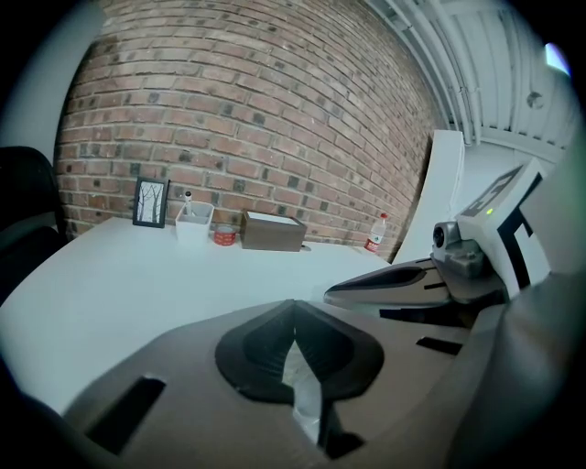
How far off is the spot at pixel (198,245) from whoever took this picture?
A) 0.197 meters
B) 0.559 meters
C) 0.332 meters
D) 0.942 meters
C
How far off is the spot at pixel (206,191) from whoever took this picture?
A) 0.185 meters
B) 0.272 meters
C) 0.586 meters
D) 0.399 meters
D
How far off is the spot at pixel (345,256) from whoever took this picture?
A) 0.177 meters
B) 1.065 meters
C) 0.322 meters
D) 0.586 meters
D
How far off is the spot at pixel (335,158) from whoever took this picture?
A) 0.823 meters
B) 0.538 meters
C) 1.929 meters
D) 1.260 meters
B
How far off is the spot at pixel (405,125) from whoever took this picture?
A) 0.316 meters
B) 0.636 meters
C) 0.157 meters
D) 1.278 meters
B
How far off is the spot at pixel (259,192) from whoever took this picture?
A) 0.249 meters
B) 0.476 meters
B
